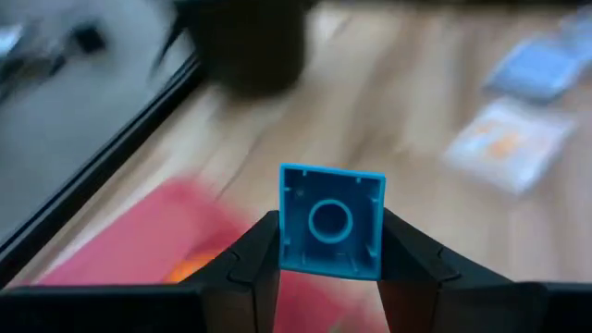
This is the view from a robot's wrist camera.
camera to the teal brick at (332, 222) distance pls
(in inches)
About 3.5 in.
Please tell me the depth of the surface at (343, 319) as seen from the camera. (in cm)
About 19.6 cm.
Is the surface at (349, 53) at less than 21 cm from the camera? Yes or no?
No.
